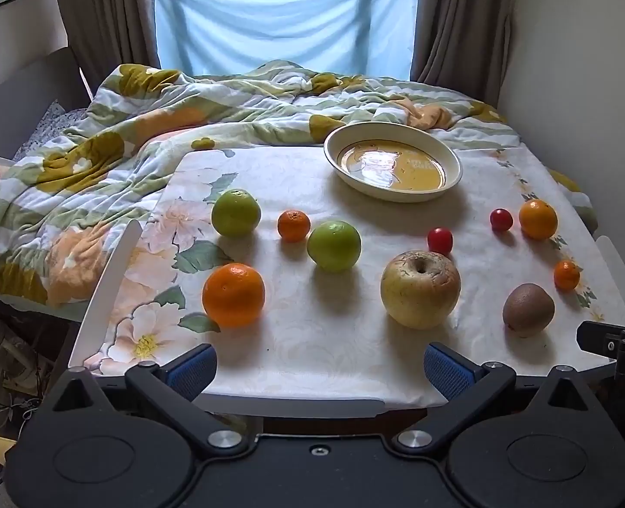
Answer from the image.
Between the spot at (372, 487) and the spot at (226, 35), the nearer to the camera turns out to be the spot at (372, 487).
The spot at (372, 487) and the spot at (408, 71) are 181 centimetres apart.
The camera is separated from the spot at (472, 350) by 26 centimetres.
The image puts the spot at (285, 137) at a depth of 84 centimetres.
